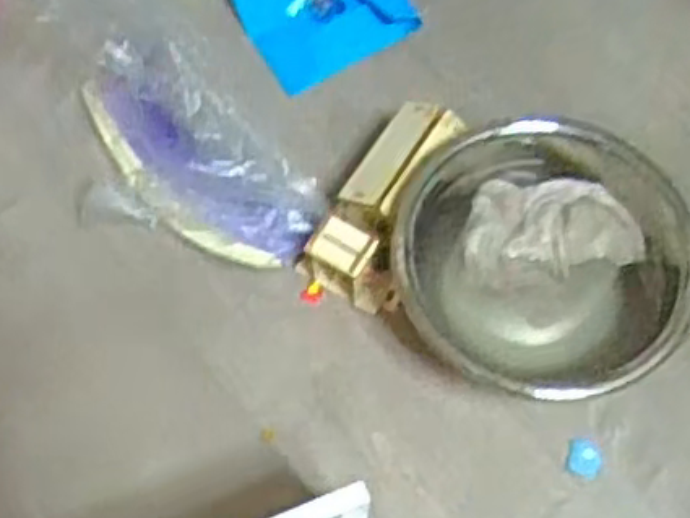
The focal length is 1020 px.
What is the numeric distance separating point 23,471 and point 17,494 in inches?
0.61

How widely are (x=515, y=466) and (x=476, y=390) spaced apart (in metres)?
0.058

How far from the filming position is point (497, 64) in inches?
33.10

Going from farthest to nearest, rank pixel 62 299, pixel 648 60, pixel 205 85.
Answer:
pixel 648 60 > pixel 62 299 > pixel 205 85

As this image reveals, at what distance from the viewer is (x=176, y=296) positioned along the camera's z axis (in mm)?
736

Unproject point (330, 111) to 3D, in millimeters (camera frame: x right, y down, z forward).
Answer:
(-12, -117, 813)

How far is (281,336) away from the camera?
0.725m

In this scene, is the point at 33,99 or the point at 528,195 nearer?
the point at 528,195

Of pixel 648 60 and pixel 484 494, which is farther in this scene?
pixel 648 60

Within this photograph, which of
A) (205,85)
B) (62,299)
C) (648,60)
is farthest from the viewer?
(648,60)

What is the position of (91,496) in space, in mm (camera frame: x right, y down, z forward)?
(-170, 159, 676)

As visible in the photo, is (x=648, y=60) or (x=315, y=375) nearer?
(x=315, y=375)

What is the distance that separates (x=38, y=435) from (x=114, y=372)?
67mm

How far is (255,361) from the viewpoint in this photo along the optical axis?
71.6cm

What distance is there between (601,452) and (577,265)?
128 mm

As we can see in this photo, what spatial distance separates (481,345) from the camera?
0.721m

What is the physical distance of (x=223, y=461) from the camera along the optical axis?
0.687m

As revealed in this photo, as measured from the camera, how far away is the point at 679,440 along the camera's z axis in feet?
2.300

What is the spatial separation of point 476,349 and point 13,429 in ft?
1.067

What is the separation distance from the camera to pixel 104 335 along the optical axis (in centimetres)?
72.4

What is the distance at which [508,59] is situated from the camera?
0.843m

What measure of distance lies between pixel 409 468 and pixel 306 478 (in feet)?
0.232

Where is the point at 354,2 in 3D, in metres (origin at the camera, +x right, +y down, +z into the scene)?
(0.008, -0.209, 0.837)
